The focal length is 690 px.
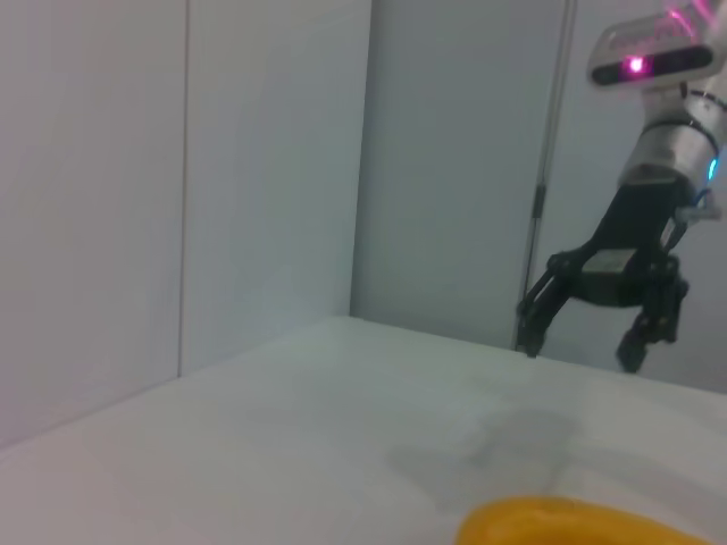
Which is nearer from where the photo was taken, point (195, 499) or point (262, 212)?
point (195, 499)

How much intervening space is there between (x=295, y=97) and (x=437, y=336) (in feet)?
1.196

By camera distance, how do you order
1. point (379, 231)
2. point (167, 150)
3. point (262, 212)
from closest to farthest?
1. point (167, 150)
2. point (262, 212)
3. point (379, 231)

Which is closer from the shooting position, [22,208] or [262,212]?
[22,208]

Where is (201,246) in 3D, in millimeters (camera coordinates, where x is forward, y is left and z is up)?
(678, 151, 28)

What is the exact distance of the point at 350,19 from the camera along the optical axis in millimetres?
883

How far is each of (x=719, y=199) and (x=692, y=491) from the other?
40.8 cm

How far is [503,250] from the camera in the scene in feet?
3.031

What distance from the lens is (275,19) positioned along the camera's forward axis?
73.6 centimetres

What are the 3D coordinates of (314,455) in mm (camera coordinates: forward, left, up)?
(548, 33, -143)

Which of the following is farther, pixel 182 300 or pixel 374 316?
pixel 374 316

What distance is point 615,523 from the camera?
1.410 feet

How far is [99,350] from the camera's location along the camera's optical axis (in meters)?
0.581

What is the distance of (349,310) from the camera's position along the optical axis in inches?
40.08

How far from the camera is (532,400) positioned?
2.360 ft

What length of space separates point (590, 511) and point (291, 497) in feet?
0.644

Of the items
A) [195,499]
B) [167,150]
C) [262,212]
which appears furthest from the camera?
[262,212]

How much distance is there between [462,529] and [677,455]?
0.292 metres

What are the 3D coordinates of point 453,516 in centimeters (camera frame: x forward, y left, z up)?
(47.7, -6.7, -16.5)

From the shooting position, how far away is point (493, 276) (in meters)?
0.935

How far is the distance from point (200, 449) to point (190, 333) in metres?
0.168

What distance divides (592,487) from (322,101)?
537 mm

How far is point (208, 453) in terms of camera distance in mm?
537
